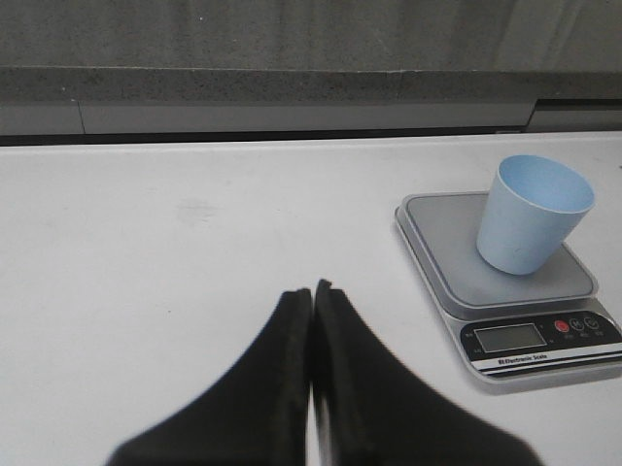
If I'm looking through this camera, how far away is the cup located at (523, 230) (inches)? 14.7 in.
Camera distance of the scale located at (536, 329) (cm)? 39.3 cm.
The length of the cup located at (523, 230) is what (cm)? 10.0 cm.
